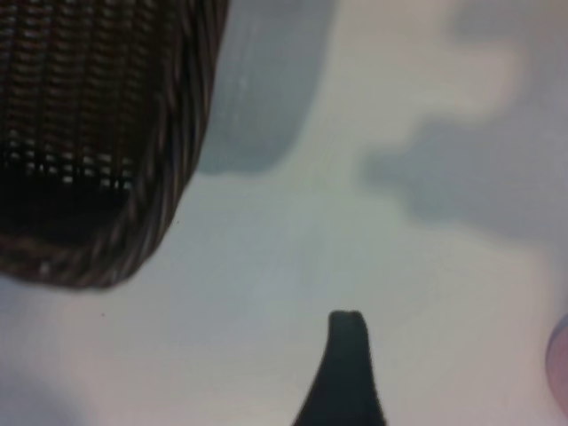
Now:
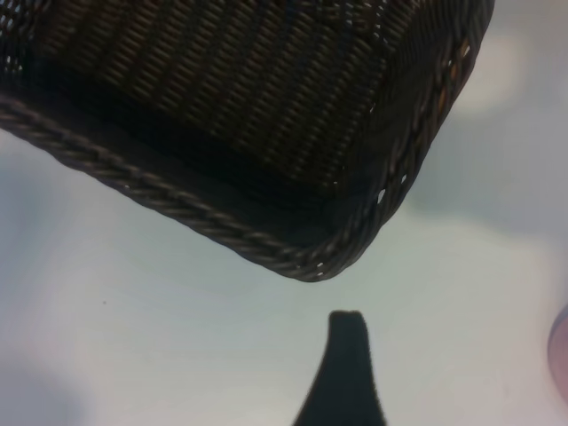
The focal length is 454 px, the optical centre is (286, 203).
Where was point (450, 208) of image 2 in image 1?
[448, 217]
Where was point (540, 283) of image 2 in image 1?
[538, 292]
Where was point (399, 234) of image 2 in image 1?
[397, 244]
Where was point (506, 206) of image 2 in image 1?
[503, 215]
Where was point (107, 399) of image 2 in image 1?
[105, 411]
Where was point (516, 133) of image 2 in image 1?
[513, 143]
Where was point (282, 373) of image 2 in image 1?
[281, 383]
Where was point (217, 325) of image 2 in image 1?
[216, 335]
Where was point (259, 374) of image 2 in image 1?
[258, 385]
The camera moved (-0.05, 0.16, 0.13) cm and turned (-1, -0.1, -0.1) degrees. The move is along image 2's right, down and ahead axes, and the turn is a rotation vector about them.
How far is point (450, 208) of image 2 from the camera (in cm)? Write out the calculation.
Same point in image 1: (448, 217)
Lens distortion: small
Without the rotation = (448, 217) rotated by (1, 0.1, 0.1) degrees = (449, 209)
Parallax in x = 449 - 450 = -1 px, too small to triangulate
Depth ≈ 34.3 cm
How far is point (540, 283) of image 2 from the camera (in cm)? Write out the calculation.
Same point in image 1: (538, 292)
Lens distortion: small
Without the rotation = (538, 292) rotated by (1, 0.1, 0.1) degrees = (538, 284)
Parallax in x = 538 - 540 = -2 px, too small to triangulate
Depth ≈ 32.4 cm
